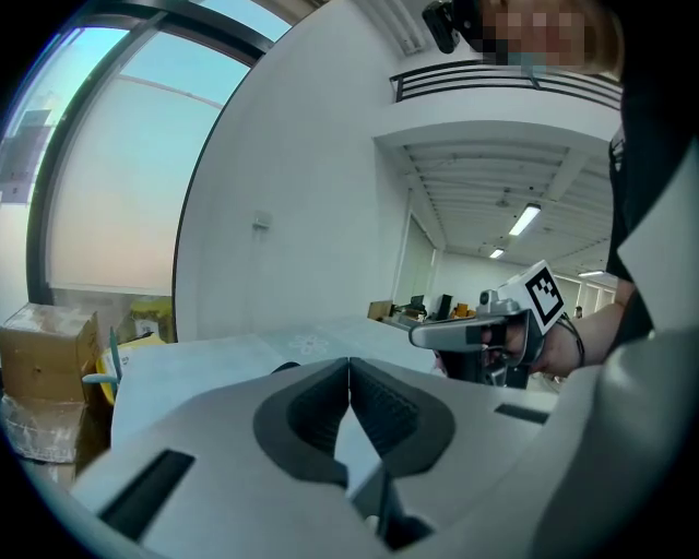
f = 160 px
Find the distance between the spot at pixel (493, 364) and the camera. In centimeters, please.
15.3
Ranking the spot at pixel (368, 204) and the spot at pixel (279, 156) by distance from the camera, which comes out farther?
spot at pixel (368, 204)
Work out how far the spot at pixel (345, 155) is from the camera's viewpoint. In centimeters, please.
111.0
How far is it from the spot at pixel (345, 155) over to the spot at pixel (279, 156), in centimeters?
59.2
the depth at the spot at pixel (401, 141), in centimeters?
127.7
